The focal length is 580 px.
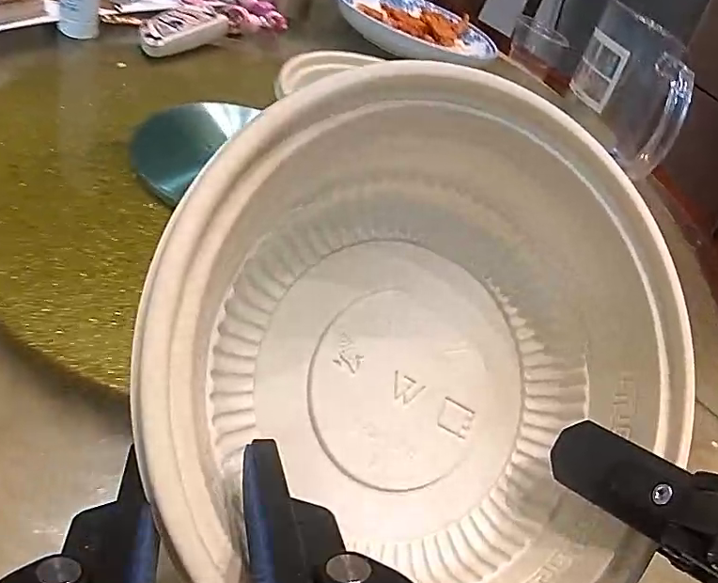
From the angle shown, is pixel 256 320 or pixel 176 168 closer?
pixel 256 320

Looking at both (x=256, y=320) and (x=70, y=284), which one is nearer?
(x=256, y=320)

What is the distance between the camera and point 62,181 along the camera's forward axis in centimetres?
26.5

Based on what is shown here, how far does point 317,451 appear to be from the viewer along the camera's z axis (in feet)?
0.47

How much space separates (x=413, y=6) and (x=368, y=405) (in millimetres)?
588

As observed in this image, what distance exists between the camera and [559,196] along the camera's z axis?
0.16m

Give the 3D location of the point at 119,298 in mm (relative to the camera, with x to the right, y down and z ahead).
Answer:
(-101, 3, 231)

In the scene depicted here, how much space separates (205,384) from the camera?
120 millimetres

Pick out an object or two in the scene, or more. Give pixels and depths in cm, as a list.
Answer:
- metal disc (192, 145): 31.3 cm

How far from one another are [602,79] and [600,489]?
373 mm

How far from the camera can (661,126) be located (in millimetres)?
379

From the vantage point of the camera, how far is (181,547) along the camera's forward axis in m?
0.09

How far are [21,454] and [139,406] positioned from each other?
0.14 m

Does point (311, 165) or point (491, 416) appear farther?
point (491, 416)

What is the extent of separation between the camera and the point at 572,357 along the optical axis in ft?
0.56

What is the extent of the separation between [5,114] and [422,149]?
272mm

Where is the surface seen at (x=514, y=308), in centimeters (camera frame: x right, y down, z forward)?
(4.8, 0.5, 17.4)

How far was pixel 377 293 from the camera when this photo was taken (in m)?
0.16
